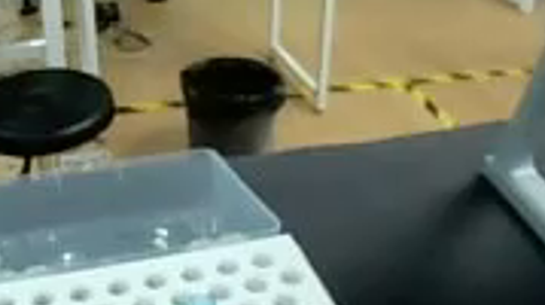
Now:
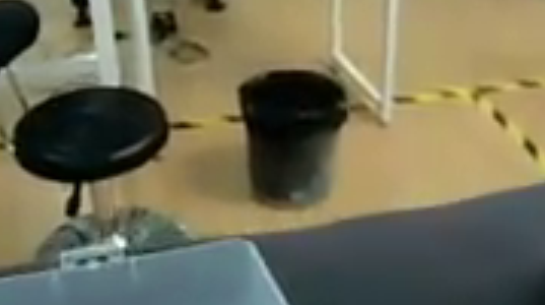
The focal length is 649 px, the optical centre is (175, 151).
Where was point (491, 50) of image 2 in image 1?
[426, 44]
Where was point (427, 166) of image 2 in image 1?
hidden
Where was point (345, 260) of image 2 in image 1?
[287, 179]
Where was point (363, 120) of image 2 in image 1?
[299, 107]
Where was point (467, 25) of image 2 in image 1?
[402, 21]
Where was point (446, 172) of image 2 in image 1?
hidden
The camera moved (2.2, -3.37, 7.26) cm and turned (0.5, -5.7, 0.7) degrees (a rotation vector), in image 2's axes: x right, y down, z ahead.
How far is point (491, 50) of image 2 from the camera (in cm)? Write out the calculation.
Same point in image 1: (426, 44)
Lens distortion: too large to triangulate
Depth by eye ≈ 234.5 cm
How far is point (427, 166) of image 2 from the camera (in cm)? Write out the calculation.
Same point in image 1: hidden, so can't triangulate
Depth by eye ≈ 172.7 cm
